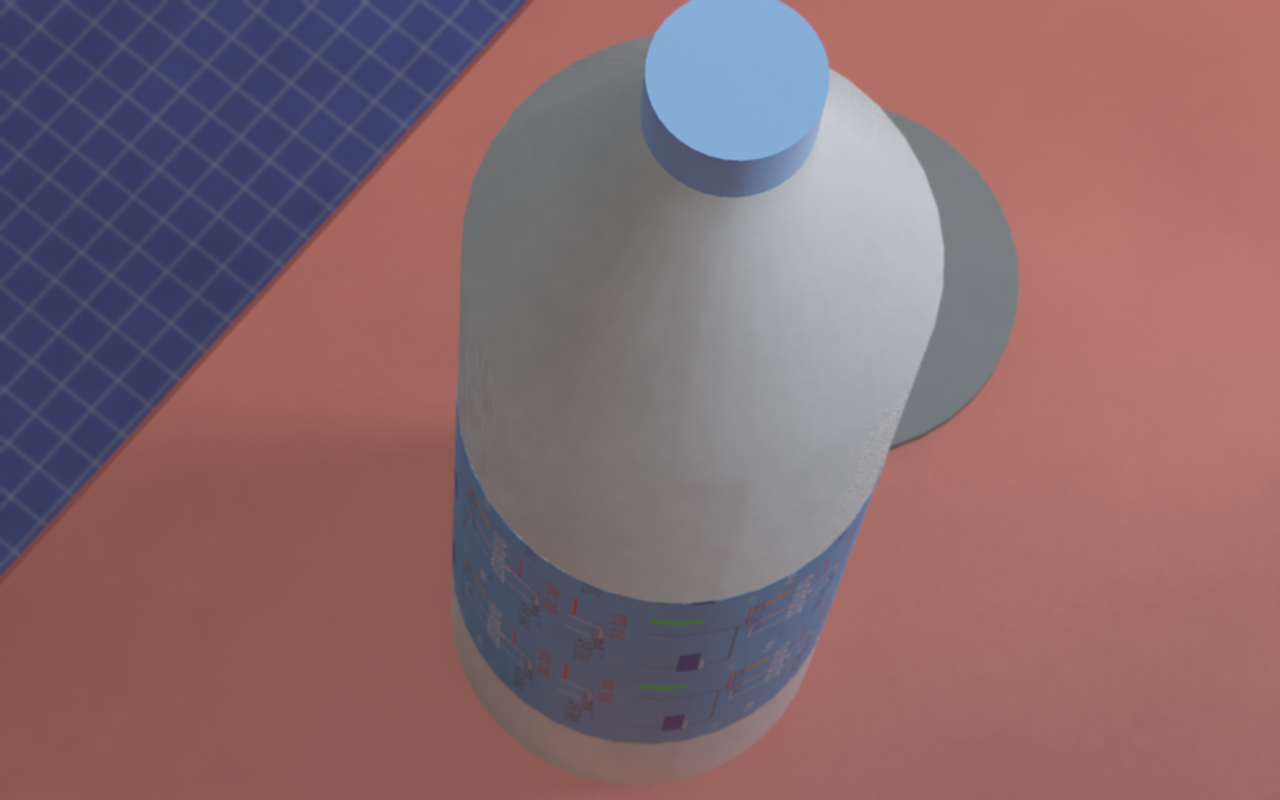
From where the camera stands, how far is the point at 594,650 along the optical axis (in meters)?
0.79

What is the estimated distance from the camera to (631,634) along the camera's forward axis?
771 millimetres

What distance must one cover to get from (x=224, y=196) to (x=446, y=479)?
3.366 feet

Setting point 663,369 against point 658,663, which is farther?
point 658,663

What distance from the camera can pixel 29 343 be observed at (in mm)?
1889

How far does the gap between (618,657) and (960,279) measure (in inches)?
7.40

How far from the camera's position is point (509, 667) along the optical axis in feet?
2.76

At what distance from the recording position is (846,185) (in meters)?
0.65

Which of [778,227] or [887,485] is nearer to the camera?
[778,227]

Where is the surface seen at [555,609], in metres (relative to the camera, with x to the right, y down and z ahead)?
(-0.017, 0.043, 0.774)

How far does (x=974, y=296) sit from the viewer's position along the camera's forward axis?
934mm

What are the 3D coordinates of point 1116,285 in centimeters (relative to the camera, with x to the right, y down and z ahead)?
(11.8, -2.8, 94.1)

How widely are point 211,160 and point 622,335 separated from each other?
1.29 meters

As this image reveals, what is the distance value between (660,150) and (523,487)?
117 millimetres

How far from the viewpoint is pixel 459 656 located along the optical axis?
2.952 feet

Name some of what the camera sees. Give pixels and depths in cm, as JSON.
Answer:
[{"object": "bottle", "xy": [677, 385], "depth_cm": 65.8}]

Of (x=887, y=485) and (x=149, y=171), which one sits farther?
(x=149, y=171)

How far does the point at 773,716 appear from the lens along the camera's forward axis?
2.910ft
